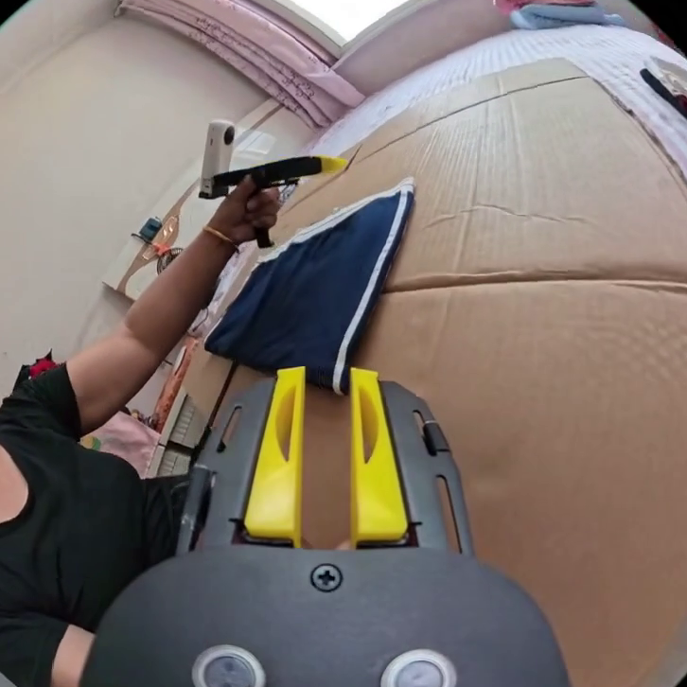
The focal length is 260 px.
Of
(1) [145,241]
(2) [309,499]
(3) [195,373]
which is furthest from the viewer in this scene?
(1) [145,241]

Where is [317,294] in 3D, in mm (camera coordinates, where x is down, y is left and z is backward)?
(-91, 47, -484)

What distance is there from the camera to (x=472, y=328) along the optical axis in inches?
10.26

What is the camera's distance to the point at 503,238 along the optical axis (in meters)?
0.281

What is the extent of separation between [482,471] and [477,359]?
0.349 ft

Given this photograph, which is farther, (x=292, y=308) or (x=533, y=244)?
(x=292, y=308)

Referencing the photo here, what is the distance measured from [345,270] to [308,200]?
2.719 feet

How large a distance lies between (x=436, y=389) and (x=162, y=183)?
296.0cm

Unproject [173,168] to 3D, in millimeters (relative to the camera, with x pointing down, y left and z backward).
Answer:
(-1793, 1636, -2000)

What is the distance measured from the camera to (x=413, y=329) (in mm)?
318

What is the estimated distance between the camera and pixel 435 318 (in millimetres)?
302

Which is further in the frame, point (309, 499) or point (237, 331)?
point (237, 331)

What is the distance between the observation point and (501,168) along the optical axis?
0.336 metres

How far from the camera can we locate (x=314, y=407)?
14.42 inches

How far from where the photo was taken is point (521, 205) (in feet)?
0.922

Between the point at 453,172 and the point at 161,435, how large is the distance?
6.408 feet

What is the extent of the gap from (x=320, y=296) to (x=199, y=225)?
2214 mm

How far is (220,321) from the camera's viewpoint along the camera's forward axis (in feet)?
3.115

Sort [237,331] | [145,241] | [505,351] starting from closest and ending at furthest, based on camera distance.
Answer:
[505,351] < [237,331] < [145,241]

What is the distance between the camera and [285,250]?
76.4 centimetres

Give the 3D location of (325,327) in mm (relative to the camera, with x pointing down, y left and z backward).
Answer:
(-24, 26, -405)

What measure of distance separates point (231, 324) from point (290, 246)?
30.9 cm

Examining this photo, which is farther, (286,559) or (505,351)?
(505,351)
